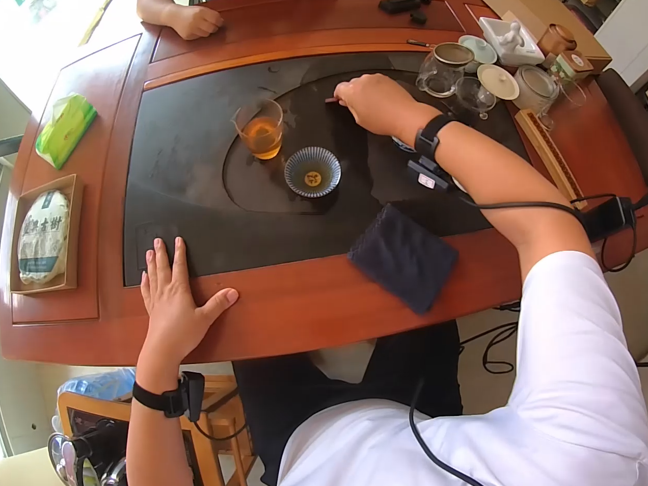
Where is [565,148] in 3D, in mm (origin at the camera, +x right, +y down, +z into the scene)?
(537, -212, 542)

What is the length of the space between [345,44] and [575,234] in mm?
562

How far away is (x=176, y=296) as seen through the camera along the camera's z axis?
396 mm

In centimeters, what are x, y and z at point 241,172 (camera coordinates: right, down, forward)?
(-13.7, -11.4, 50.5)

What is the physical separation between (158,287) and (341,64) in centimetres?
51.0

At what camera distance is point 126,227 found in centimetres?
47.2

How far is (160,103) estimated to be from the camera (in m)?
0.538

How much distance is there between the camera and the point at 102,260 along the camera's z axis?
1.451ft

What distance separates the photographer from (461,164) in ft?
1.127

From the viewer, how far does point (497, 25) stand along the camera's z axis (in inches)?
19.83

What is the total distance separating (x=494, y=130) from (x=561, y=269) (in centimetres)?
41.3

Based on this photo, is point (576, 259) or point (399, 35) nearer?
point (576, 259)

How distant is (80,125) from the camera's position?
488 mm

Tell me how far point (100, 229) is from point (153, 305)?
19.8cm

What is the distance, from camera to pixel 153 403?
314 mm

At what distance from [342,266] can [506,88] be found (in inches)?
17.95

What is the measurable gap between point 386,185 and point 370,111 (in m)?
0.134

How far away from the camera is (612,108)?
0.589 m

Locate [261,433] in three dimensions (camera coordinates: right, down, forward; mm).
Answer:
(-130, 368, 534)
